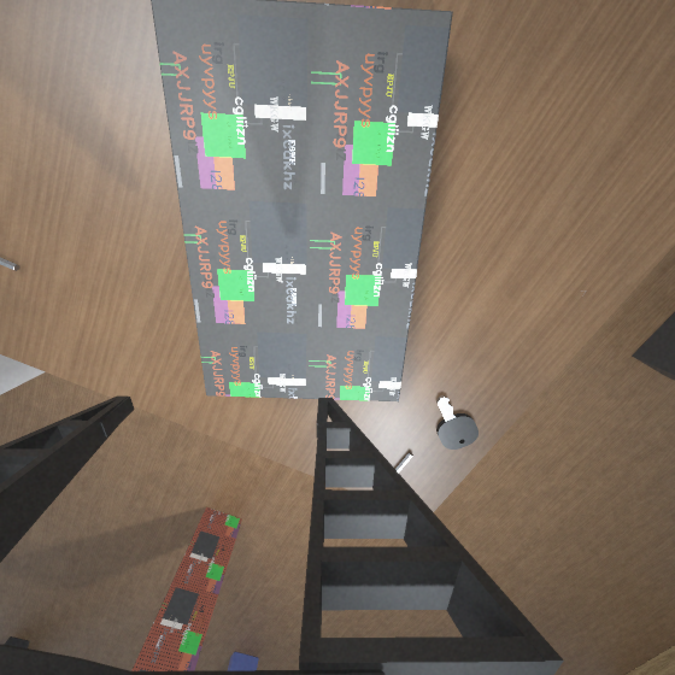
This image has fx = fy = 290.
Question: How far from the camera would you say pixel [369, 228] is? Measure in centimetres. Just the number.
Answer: 14.2

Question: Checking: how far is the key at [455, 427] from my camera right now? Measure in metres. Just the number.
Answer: 0.207

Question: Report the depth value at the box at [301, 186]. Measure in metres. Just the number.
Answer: 0.135

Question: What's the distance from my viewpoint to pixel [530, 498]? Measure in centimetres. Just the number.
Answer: 142.7

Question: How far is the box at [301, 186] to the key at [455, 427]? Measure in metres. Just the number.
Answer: 0.182

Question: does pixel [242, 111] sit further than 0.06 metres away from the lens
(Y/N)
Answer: Y

